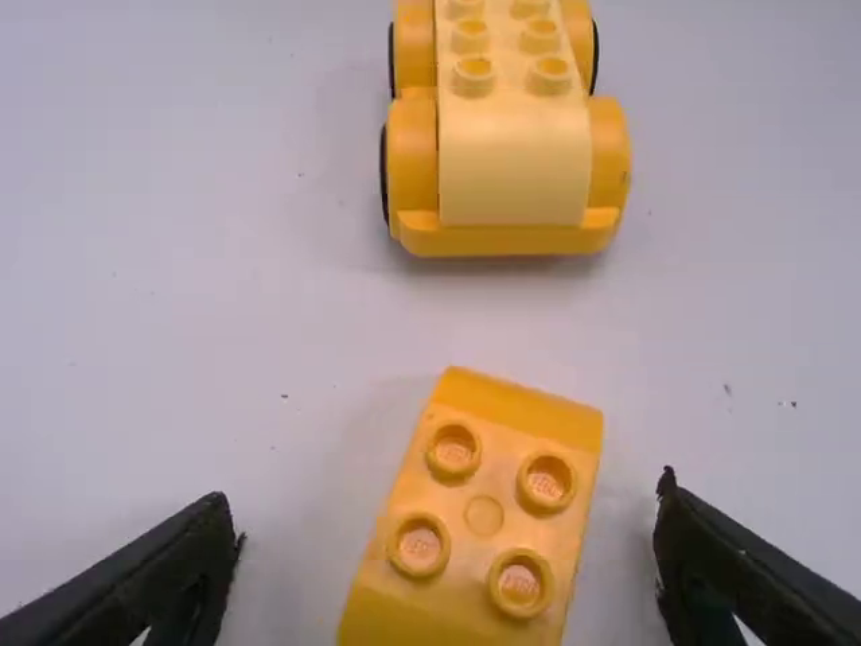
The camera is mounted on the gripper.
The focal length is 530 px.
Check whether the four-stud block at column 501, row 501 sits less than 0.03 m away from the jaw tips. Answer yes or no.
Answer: yes
